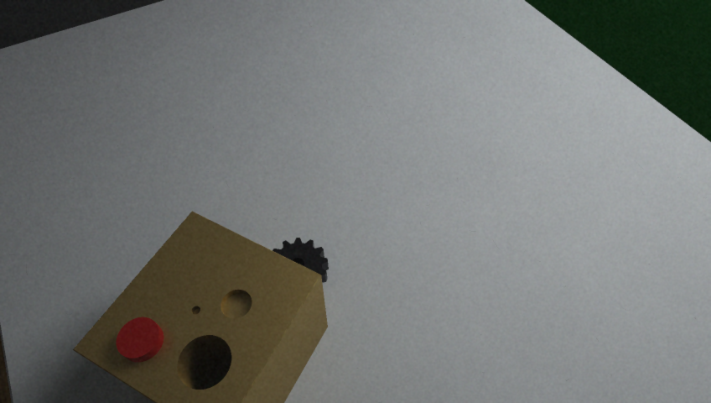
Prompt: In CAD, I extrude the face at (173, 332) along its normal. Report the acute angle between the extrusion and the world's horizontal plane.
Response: 90 degrees

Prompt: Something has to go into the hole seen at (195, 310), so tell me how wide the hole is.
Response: 0.4 cm

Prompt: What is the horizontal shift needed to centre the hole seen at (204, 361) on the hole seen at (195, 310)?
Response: 2.6 cm

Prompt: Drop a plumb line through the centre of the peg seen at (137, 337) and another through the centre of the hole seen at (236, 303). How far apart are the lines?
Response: 4.6 cm

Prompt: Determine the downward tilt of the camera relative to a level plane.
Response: 56 degrees

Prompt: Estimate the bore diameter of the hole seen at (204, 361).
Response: 2.5 cm

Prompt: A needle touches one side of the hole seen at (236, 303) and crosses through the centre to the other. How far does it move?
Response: 1.5 cm

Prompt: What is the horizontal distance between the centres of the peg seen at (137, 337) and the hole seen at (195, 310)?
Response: 2.7 cm

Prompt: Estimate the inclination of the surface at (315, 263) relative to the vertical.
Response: 90 degrees

